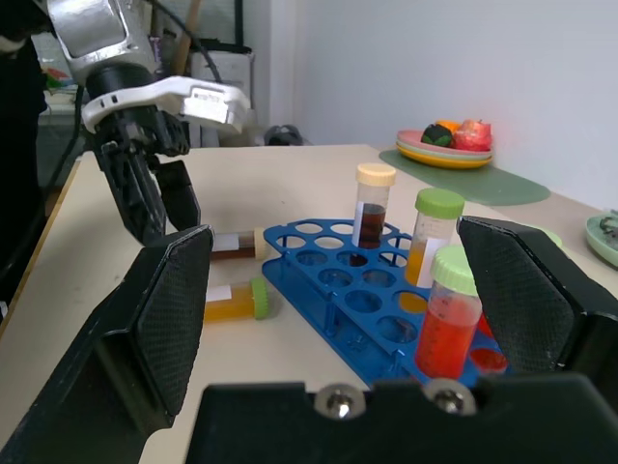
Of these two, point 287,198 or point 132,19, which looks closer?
point 132,19

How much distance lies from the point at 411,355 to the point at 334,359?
7.4cm

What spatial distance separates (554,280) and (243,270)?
339 millimetres

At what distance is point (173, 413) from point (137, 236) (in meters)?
0.19

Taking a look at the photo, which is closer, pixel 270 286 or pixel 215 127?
pixel 215 127

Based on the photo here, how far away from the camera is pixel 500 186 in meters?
0.69

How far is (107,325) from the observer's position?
6.0 cm

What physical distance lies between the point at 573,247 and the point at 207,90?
0.48 meters

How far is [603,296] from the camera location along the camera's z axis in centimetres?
6.3

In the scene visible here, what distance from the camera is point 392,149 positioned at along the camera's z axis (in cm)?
88.4

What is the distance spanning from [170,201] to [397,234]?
21.8 centimetres

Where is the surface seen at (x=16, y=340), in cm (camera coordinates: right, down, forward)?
(-21.8, 8.4, 28.3)

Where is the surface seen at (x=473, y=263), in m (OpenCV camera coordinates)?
(0.043, 0.009, 0.097)

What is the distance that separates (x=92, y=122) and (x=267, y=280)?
0.660ft

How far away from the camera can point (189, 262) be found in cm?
8.5

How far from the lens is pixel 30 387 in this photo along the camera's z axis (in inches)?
9.74

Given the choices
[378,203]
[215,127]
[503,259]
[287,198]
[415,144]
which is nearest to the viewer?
[503,259]

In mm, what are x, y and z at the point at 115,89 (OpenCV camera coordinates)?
(-129, -95, 255)

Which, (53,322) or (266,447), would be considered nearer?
(266,447)

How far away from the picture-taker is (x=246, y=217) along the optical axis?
503 mm

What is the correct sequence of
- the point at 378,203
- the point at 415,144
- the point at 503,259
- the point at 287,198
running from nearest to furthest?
the point at 503,259
the point at 378,203
the point at 287,198
the point at 415,144

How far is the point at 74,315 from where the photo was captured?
311 millimetres

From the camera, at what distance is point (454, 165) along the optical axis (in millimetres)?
738
